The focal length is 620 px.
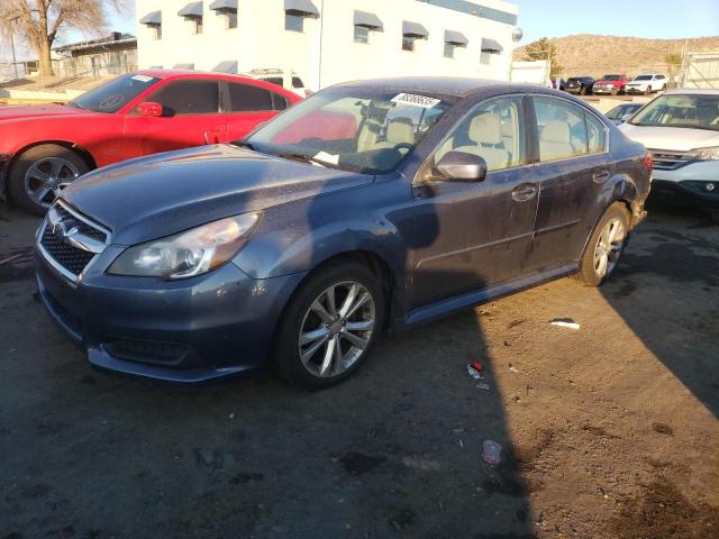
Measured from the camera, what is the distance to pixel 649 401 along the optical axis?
3.56m

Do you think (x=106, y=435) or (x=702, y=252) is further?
(x=702, y=252)

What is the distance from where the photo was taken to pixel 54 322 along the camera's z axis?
3.22 meters

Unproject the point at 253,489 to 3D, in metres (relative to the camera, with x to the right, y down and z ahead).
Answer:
(-0.45, 0.92, 2.60)

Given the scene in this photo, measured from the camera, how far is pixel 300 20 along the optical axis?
30.9 metres

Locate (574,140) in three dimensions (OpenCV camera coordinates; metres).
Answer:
(1.62, -0.97, 4.66)

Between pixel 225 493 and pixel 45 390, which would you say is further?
pixel 45 390

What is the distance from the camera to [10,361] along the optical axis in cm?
352

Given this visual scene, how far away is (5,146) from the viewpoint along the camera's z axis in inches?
247

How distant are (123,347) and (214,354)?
0.44m

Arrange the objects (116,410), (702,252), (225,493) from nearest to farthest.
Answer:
(225,493)
(116,410)
(702,252)

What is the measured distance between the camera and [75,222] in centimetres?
317

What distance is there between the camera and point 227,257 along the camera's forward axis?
285 cm

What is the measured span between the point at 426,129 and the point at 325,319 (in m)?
1.35

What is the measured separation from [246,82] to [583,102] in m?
4.52

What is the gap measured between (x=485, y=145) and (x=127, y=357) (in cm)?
250

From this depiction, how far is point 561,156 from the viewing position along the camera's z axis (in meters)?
4.48

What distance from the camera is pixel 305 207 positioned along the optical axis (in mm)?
3105

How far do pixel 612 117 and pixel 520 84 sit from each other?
1097 cm

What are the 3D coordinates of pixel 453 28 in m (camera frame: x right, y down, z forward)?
(5.98, -15.37, 39.47)

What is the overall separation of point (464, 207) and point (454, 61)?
39.2 meters

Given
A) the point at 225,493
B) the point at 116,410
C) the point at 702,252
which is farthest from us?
the point at 702,252

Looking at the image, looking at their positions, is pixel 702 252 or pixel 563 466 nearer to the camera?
pixel 563 466
